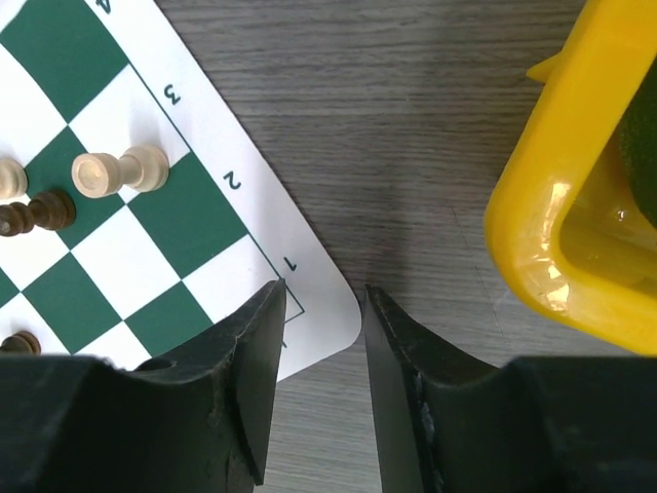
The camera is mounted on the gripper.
Between the spot at (336,119) and the spot at (323,451), which is nearer the lens?
=> The spot at (336,119).
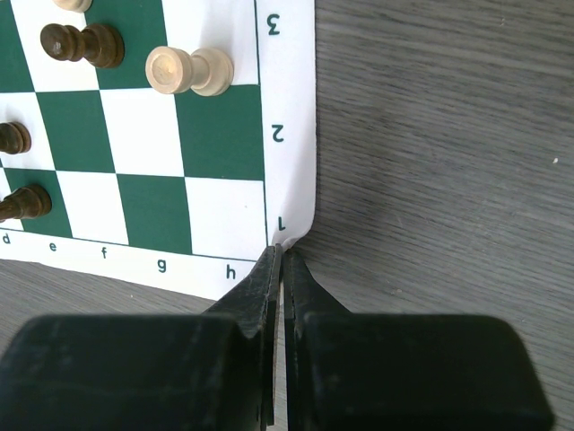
Between the spot at (181,177) and the spot at (560,109), which is nearer the lens?
=> The spot at (560,109).
